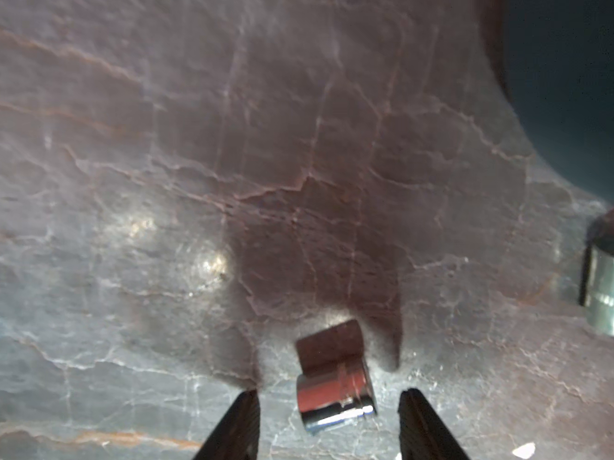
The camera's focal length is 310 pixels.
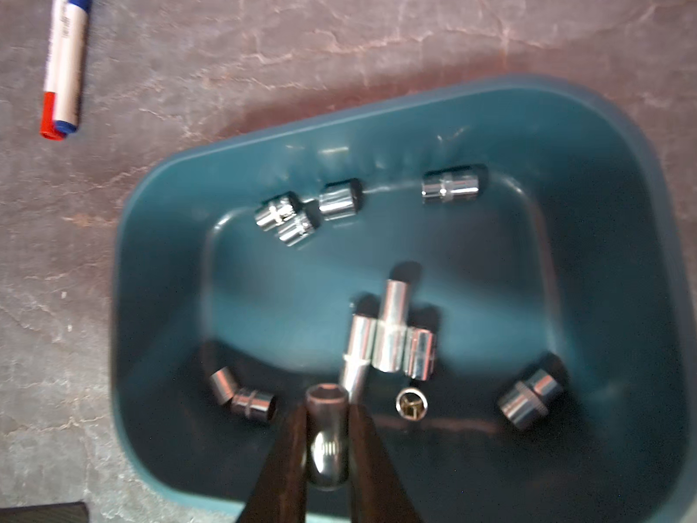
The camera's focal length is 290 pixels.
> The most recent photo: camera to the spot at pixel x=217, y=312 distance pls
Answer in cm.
20.8 cm.
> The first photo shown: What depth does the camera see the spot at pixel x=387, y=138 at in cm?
7.6 cm.
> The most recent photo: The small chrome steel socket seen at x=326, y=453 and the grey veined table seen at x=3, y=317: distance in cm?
37.8 cm.
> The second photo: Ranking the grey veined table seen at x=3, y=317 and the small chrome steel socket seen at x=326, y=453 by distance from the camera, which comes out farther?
The grey veined table.
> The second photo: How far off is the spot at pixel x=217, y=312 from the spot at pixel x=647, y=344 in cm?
22.4 cm.
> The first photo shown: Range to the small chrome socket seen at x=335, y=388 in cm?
9.1 cm.
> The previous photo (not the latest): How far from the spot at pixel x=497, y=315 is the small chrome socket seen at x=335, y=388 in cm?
5.5 cm.
